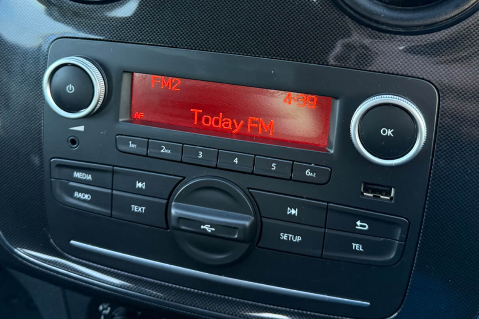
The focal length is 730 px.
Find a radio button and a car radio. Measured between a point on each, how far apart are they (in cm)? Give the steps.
Radio button: pixel (361, 249), depth ≈ 33.4 cm
Car radio: pixel (239, 171), depth ≈ 33.7 cm
Difference in the image plane ≈ 6.5 cm
Depth difference = 33.7 − 33.4 = 0.3 cm
Distance = √(difference in the image plane² + depth difference²) = √(6.5² + 0.3²) = 6.5 cm
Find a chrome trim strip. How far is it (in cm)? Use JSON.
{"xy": [218, 278], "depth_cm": 35.6}
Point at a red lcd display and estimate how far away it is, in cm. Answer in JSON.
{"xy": [230, 109], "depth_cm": 33.3}
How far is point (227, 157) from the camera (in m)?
0.336
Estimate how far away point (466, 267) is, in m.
0.331
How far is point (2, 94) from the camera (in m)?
0.367
